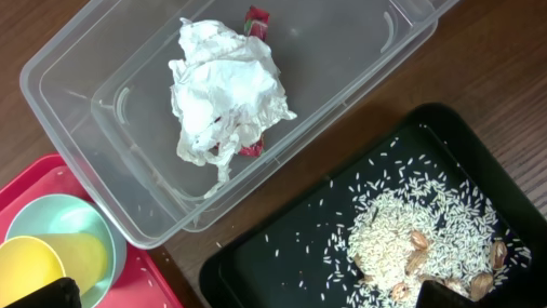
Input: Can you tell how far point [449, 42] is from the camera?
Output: It's 34.9 cm away.
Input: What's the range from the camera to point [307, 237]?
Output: It's about 34.3 cm away.
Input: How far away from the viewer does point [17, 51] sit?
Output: Point [17, 51] sits about 38.7 cm away.
